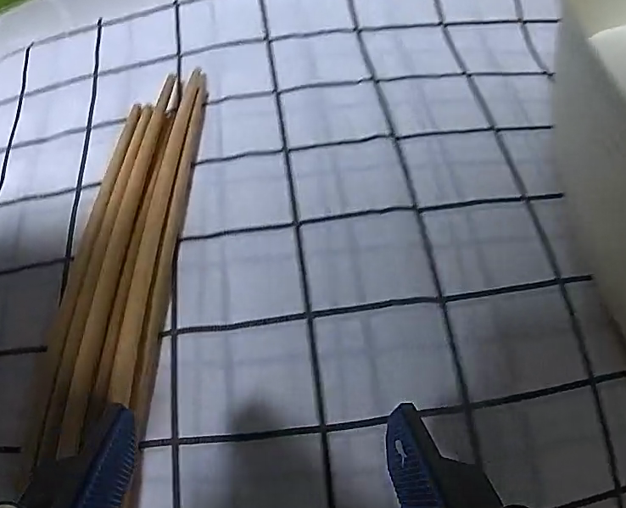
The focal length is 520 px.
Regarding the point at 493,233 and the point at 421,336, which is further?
the point at 493,233

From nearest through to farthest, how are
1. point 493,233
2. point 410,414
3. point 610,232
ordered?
point 410,414 → point 610,232 → point 493,233

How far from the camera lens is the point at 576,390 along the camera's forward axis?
0.157 m

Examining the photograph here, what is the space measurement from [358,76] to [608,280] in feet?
0.490

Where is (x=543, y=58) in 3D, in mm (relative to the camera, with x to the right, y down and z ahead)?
(126, -107, 250)

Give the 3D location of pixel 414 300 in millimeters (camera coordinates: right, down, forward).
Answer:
(35, 16, 179)

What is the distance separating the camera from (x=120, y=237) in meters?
0.196

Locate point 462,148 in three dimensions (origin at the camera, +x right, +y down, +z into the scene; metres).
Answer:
(0.065, -0.046, 0.216)

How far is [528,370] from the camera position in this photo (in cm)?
16.2

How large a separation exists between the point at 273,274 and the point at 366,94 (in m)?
0.104

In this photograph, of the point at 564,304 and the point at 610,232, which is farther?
the point at 564,304

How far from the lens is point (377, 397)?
0.161 m

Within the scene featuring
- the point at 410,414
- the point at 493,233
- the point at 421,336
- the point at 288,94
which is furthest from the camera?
the point at 288,94

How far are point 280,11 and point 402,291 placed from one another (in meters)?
0.172

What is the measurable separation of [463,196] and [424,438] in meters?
0.124

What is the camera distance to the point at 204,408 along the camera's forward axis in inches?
6.35

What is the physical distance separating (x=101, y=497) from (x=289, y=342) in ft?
0.309

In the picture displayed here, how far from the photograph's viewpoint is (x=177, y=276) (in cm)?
18.9

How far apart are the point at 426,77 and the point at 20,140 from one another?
0.210 metres

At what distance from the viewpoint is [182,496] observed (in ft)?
0.477

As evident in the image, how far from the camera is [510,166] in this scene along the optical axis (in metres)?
0.211

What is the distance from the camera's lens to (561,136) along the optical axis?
0.182 metres

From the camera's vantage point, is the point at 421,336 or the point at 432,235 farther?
the point at 432,235
